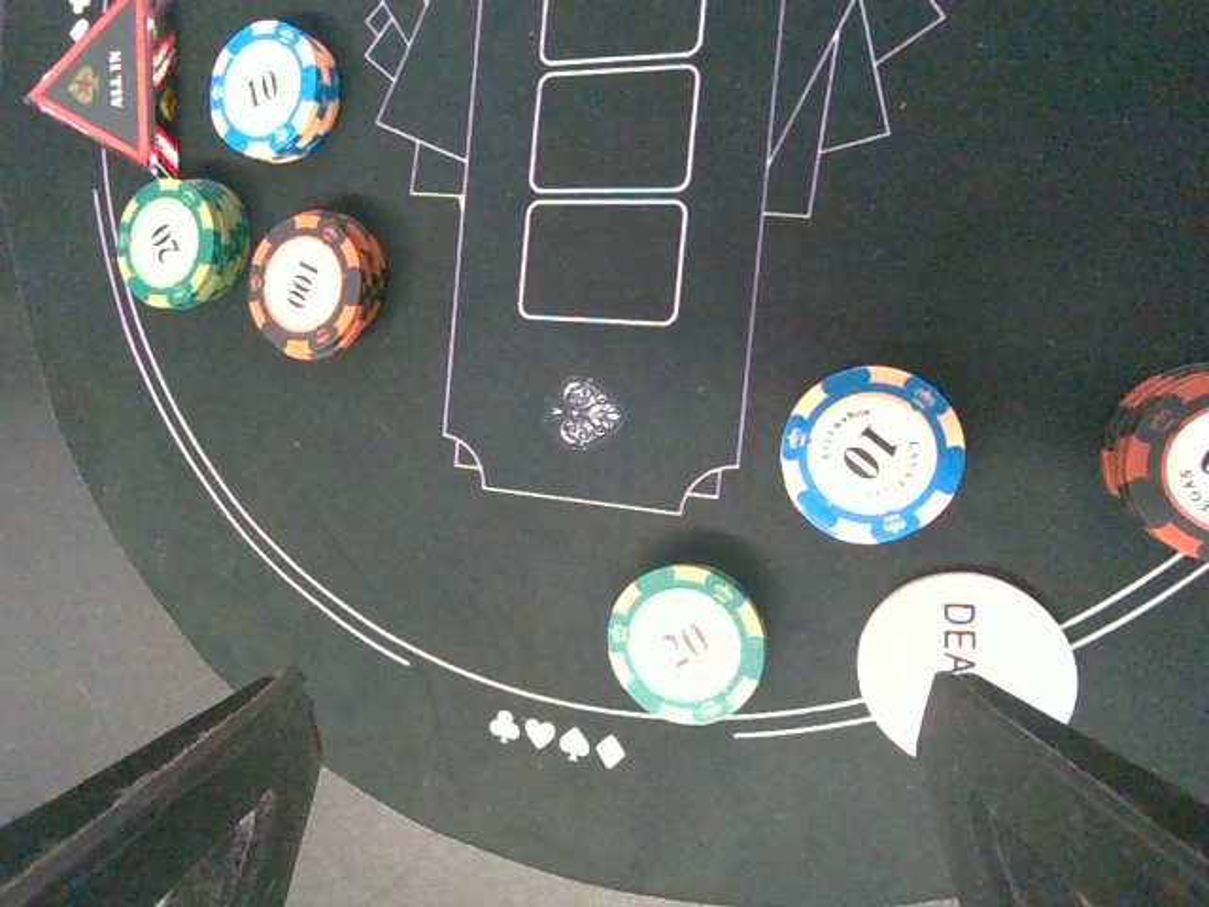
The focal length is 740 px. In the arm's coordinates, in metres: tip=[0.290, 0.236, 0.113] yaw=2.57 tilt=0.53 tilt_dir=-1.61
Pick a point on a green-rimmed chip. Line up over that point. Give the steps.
Green-rimmed chip: pixel (686, 632)
Spot straight below the gripper: (721, 590)
Gap right in the picture ≈ -0.008 m
Gap up in the picture ≈ -0.011 m
Picture right, in the arm's axes = (cos(yaw), sin(yaw)) = (cos(2.57), sin(2.57)) = (-0.841, 0.541)
Picture up, in the arm's axes = (-sin(yaw), cos(yaw)) = (-0.541, -0.841)
Move = gap right · picture right + gap up · picture up = -0.008 · (-0.841, 0.541) + (-0.011) · (-0.541, -0.841) = (0.013, 0.005) m
Goal = tip + move = (0.290, 0.236) + (0.013, 0.005) = (0.303, 0.241) m
Distance to move = √(0.013² + 0.005²) = 0.014 m
Lined up before moving (within 0.02 m)? 0.014 < 0.02, so yes
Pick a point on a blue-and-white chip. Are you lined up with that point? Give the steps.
Blue-and-white chip: pixel (875, 439)
Spot straight below the gripper: (721, 590)
Gap right in the picture ≈ 0.035 m
Gap up in the picture ≈ 0.036 m
Picture right, in the arm's axes = (cos(yaw), sin(yaw)) = (cos(2.57), sin(2.57)) = (-0.841, 0.541)
Picture up, in the arm's axes = (-sin(yaw), cos(yaw)) = (-0.541, -0.841)
Move = gap right · picture right + gap up · picture up = 0.035 · (-0.841, 0.541) + 0.036 · (-0.541, -0.841) = (-0.049, -0.011) m
Goal = tip + move = (0.290, 0.236) + (-0.049, -0.011) = (0.241, 0.225) m
Distance to move = √((-0.049)² + (-0.011)²) = 0.050 m
Lined up (within 0.02 m)? 0.050 ≥ 0.02, so no
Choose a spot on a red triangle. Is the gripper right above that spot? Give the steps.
Red triangle: pixel (140, 152)
Spot straight below the gripper: (721, 590)
Gap right in the picture ≈ -0.188 m
Gap up in the picture ≈ 0.133 m
Picture right, in the arm's axes = (cos(yaw), sin(yaw)) = (cos(2.57), sin(2.57)) = (-0.841, 0.541)
Picture up, in the arm's axes = (-sin(yaw), cos(yaw)) = (-0.541, -0.841)
Move = gap right · picture right + gap up · picture up = -0.188 · (-0.841, 0.541) + 0.133 · (-0.541, -0.841) = (0.086, -0.214) m
Goal = tip + move = (0.290, 0.236) + (0.086, -0.214) = (0.376, 0.022) m
Distance to move = √(0.086² + (-0.214)²) = 0.231 m
Lined up (within 0.02 m)? 0.231 ≥ 0.02, so no
